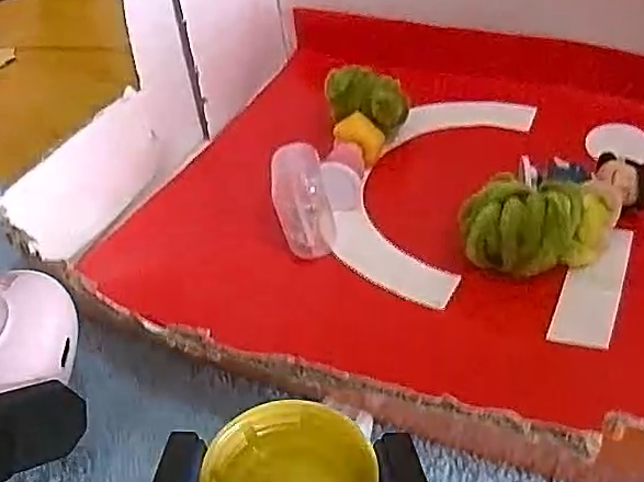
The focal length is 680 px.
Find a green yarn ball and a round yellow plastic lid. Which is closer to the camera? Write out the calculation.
Green yarn ball: pixel (353, 89), depth ≈ 27.9 cm
Round yellow plastic lid: pixel (286, 480), depth ≈ 11.1 cm
Compare the depths: 11.1 < 27.9
Closer to the camera: round yellow plastic lid
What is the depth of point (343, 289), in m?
0.228
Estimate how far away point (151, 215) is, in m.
0.275
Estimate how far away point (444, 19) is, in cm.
30.6
